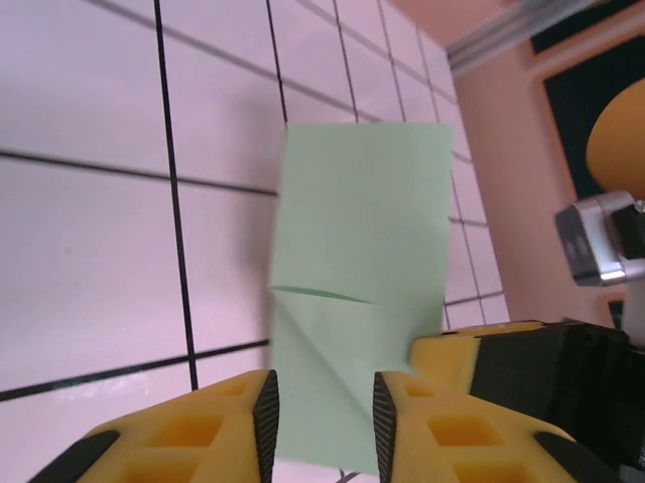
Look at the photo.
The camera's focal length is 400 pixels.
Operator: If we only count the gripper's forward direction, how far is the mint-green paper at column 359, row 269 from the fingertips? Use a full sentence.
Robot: Along where the gripper points, the separation between its tips and the mint-green paper at column 359, row 269 is 121 mm.
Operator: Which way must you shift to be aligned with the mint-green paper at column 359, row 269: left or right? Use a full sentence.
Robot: With the gripper as reference, the mint-green paper at column 359, row 269 sits to the right.
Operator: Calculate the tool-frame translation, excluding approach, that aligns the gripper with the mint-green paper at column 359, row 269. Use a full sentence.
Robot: The in-plane displacement from the gripper axis to the mint-green paper at column 359, row 269 amounts to 19 mm to the right and 37 mm down.
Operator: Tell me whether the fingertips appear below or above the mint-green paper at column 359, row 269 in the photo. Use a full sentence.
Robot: In the photo, the fingertips are below the mint-green paper at column 359, row 269.
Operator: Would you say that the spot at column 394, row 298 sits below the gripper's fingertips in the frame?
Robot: No.
